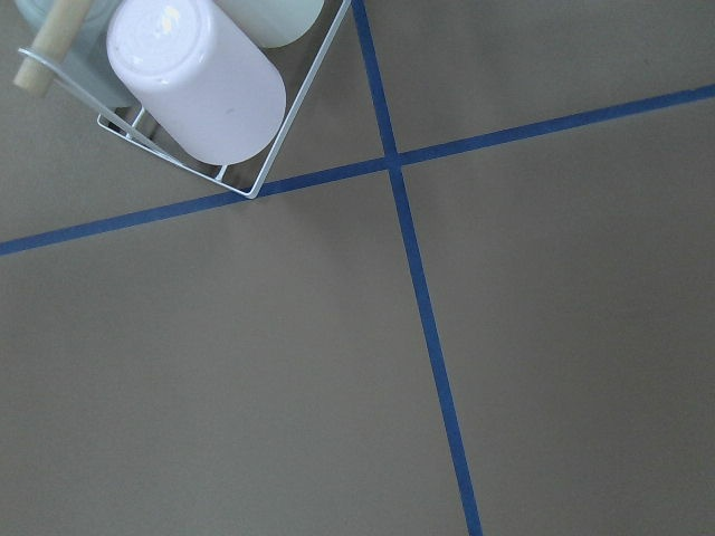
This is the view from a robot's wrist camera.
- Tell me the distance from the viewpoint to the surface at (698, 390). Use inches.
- Approximately 15.1in
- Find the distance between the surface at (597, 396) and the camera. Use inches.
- Approximately 15.2in
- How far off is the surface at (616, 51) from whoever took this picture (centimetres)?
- Approximately 39.8cm
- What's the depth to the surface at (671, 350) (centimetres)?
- Approximately 38.5cm
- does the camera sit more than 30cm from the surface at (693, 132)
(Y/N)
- Y
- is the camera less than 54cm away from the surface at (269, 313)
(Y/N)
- Y
